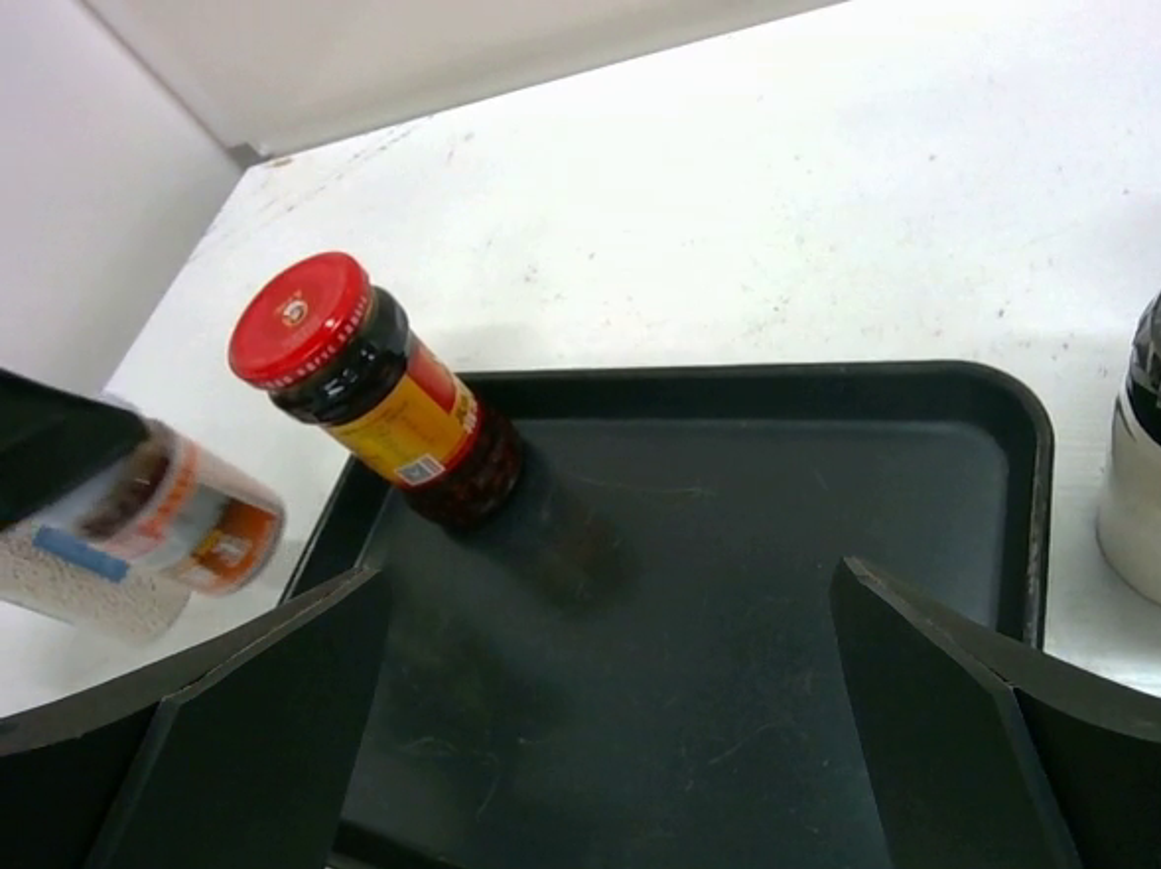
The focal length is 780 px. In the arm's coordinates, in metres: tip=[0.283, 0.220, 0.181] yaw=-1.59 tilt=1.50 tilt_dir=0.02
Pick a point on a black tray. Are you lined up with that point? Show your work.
Black tray: pixel (612, 753)
Spot straight below the gripper: (815, 778)
Gap right in the image ≈ -0.078 m
Gap up in the image ≈ 0.017 m
Image right, in the arm's axes = (cos(yaw), sin(yaw)) = (cos(-1.59), sin(-1.59)) = (-0.019, -1.000)
Image up, in the arm's axes = (-sin(yaw), cos(yaw)) = (1.000, -0.019)
Move = gap right × image right + gap up × image up = -0.078 × (-0.019, -1.000) + 0.017 × (1.000, -0.019) = (0.018, 0.078) m
Goal = tip + move = (0.283, 0.220) + (0.018, 0.078) = (0.301, 0.298) m
Distance to move = √(0.018² + 0.078²) = 0.080 m
Lined up (within 0.02 m)? 0.080 ≥ 0.02, so no
